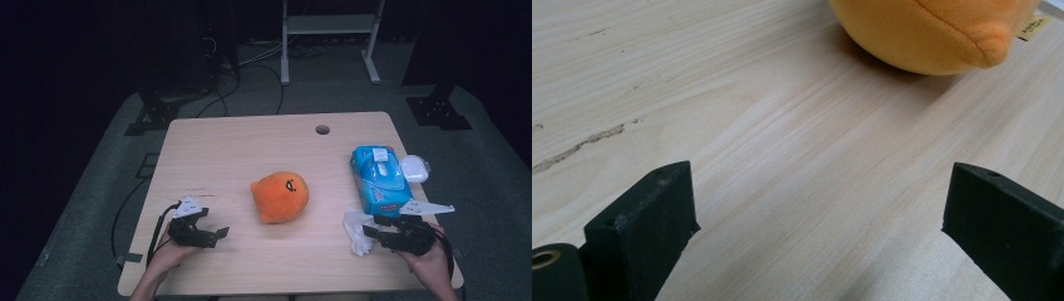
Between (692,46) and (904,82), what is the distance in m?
0.139

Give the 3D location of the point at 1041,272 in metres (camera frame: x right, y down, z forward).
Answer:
(0.053, 0.026, 0.065)

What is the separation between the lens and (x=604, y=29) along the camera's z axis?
0.625 ft

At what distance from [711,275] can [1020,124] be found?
0.654 feet

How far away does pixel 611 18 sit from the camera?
0.198 metres

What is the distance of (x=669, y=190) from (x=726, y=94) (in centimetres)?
10.4

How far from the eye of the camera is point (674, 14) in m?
0.209

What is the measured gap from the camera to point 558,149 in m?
0.137

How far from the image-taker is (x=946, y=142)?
17.1 centimetres

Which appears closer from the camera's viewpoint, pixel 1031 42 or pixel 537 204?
pixel 537 204

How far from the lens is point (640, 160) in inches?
5.48

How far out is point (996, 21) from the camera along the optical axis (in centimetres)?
14.0

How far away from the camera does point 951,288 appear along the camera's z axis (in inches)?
4.89

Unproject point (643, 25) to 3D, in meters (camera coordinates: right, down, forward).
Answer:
(-0.104, -0.084, 0.198)

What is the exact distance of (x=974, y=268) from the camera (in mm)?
130

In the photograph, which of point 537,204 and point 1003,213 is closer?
point 1003,213

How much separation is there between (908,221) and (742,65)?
13.1 centimetres

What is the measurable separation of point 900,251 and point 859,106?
8.6cm

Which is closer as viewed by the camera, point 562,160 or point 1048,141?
point 562,160

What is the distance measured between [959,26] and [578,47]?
0.212 metres

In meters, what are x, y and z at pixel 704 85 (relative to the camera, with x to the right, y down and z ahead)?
(-0.054, -0.037, 0.173)

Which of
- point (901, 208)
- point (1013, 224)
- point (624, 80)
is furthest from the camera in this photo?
point (624, 80)

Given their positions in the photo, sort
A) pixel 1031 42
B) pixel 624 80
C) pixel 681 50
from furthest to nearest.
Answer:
pixel 1031 42
pixel 681 50
pixel 624 80
